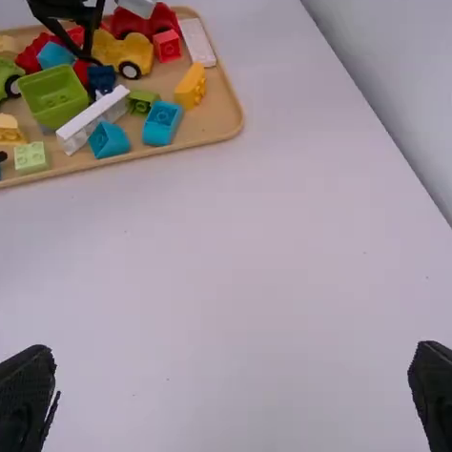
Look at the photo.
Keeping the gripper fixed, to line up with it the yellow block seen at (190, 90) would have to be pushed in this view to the right.
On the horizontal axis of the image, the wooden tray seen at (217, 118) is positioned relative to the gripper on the left.
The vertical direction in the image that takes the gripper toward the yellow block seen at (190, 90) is up.
